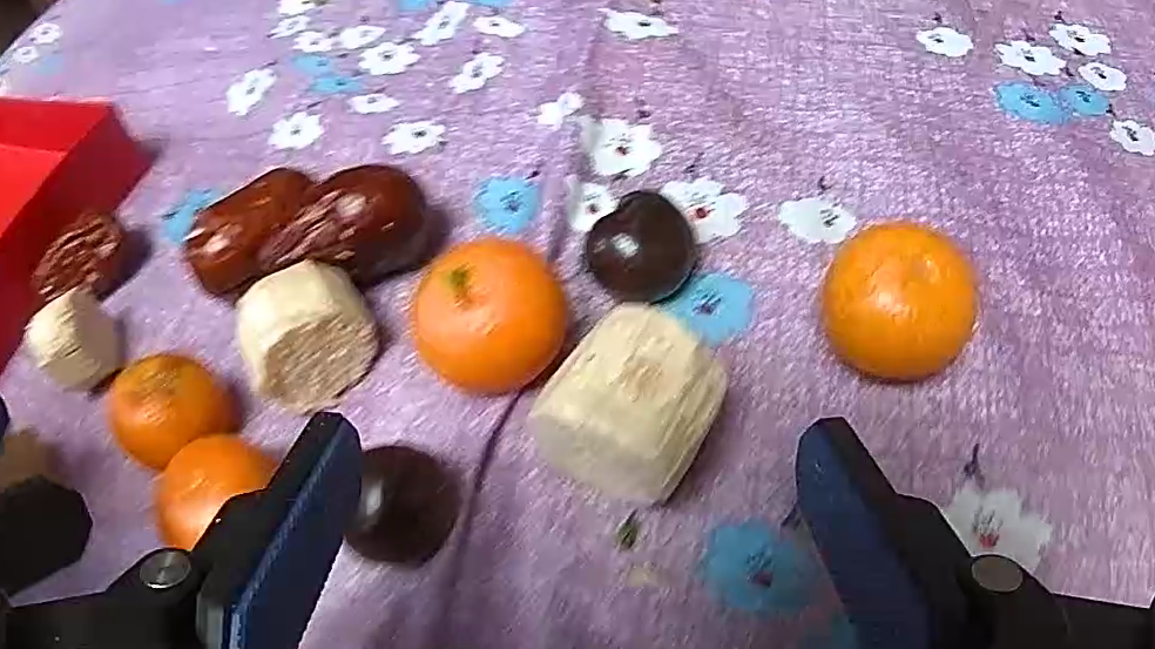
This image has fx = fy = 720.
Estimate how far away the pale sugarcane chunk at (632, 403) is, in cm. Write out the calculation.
True size ≈ 3.0 cm
Opposite edges: (565, 360), (698, 446)
Apparent size = sqrt((698 - 565)^2 + (446 - 360)^2) = 158 px
Distance from the camera = focal length * true size / apparent size = 720 * 3.0 / 158 = 13.7 cm
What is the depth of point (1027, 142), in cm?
19.6
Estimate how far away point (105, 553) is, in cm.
14.9
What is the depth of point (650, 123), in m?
0.226
